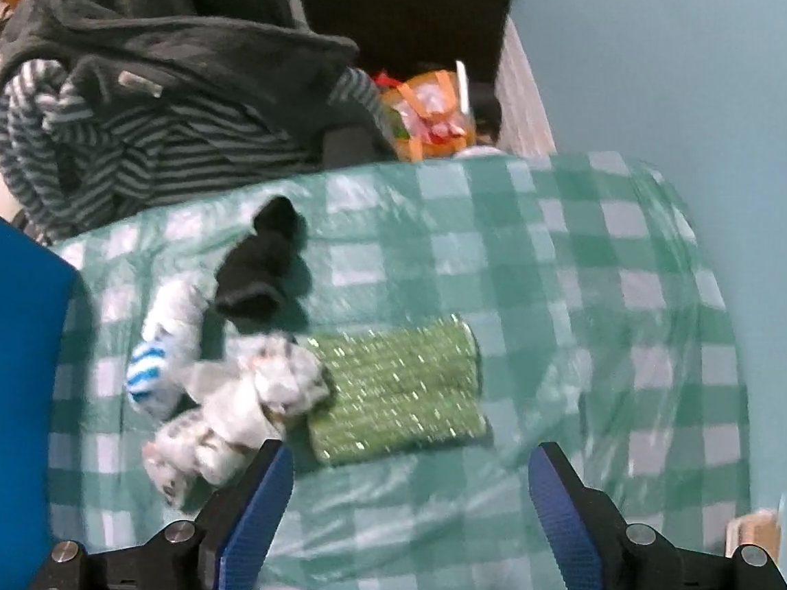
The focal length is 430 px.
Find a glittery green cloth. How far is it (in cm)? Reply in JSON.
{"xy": [403, 389], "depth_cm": 25.0}
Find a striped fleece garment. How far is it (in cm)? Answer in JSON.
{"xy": [79, 172], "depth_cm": 42.0}
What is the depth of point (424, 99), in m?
0.759
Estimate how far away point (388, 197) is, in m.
0.299
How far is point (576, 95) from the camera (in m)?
0.521
